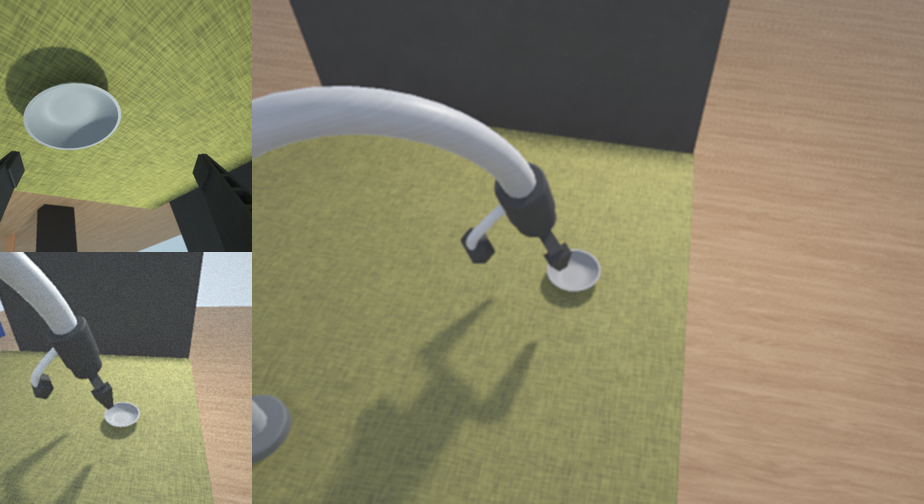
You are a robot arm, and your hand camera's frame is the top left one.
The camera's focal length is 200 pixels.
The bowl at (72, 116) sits 11.0 cm from the gripper's fingertips.
